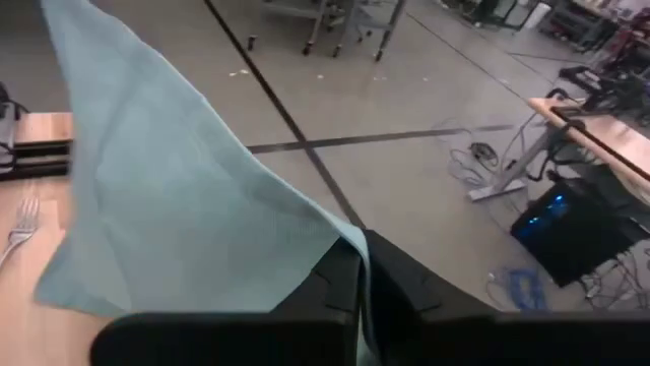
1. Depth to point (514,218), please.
2.36 m.
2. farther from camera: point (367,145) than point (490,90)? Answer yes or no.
No.
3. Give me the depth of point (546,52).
5.40 m.
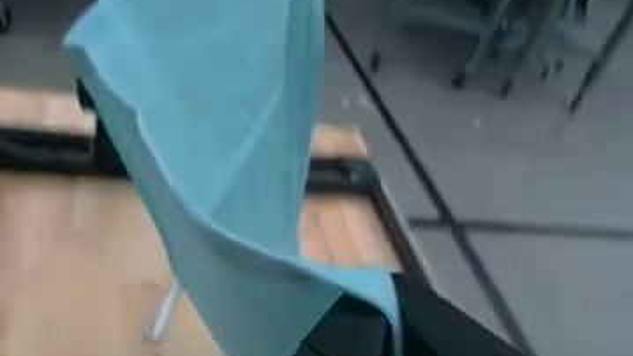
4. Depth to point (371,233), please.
0.80 m.
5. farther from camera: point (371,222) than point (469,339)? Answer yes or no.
Yes.
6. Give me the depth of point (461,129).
3.06 m.
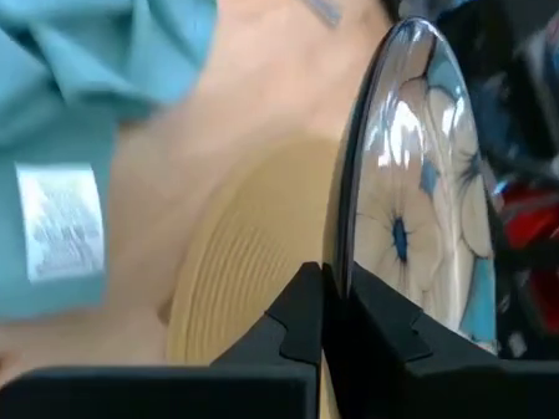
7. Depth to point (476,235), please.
0.19 m.
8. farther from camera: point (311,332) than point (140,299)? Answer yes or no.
No.
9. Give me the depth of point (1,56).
0.14 m.
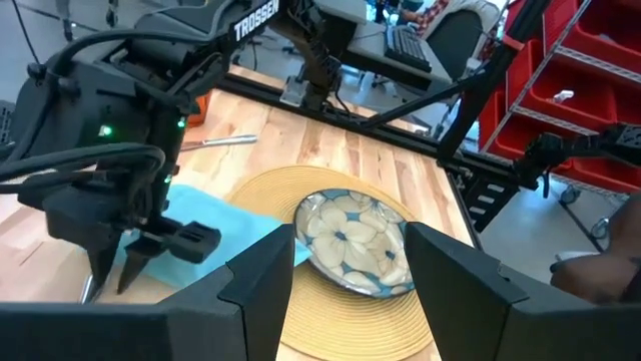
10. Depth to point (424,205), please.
0.64 m.
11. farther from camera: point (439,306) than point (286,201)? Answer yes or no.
No.
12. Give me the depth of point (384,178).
0.67 m.
